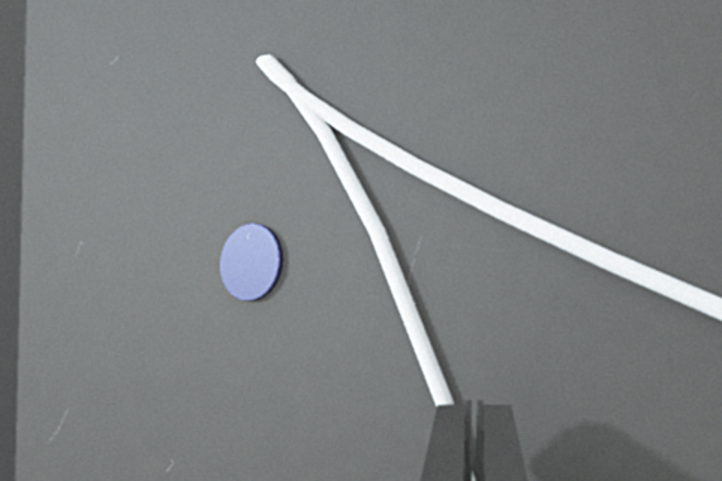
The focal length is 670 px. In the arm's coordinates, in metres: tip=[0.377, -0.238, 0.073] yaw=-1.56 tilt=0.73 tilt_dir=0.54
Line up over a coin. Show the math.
Coin: pixel (252, 262)
Going straight down, the gripper lands at: (501, 416)
Gap right in the picture ≈ -0.071 m
Gap up in the picture ≈ 0.035 m
Picture right, in the arm's axes = (cos(yaw), sin(yaw)) = (cos(-1.56), sin(-1.56)) = (0.011, -1.000)
Picture up, in the arm's axes = (-sin(yaw), cos(yaw)) = (1.000, 0.011)
Move = gap right × picture right + gap up × picture up = -0.071 × (0.011, -1.000) + 0.035 × (1.000, 0.011) = (0.034, 0.071) m
Goal = tip + move = (0.377, -0.238) + (0.034, 0.071) = (0.411, -0.167) m
Distance to move = √(0.034² + 0.071²) = 0.079 m
Lined up before the move (within 0.02 m)? 0.079 ≥ 0.02, so no
